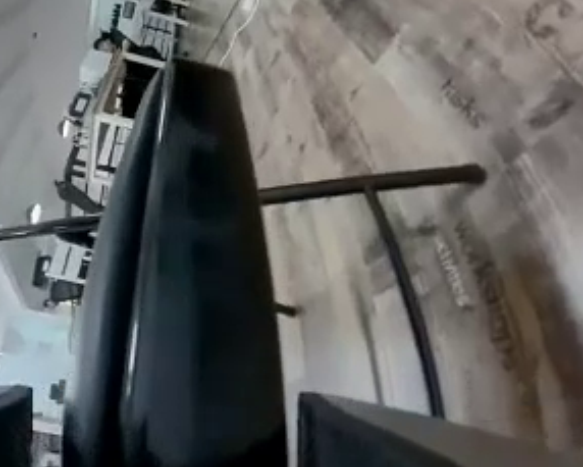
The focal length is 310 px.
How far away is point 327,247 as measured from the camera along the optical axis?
0.64 m

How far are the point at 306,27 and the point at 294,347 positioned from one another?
0.84 meters

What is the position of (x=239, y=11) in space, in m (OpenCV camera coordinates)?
(-0.172, -1.104, 1.360)

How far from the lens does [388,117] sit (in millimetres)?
561

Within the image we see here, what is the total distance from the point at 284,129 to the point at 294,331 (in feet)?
1.74

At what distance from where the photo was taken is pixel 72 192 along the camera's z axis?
2436 mm

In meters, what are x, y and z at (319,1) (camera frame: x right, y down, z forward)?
(0.123, -0.632, 0.784)

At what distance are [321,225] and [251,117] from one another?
1.899ft

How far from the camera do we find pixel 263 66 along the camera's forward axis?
40.83 inches

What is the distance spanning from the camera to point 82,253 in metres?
2.14

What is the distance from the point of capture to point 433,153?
0.48 m

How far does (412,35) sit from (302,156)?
13.85 inches

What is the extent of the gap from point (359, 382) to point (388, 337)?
0.297 feet

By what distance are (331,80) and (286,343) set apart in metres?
0.60

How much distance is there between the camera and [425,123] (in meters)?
0.49

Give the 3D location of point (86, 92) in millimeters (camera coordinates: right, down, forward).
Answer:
(-1691, -1306, 2145)

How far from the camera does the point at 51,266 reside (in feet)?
6.21

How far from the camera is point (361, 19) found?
63.7 cm
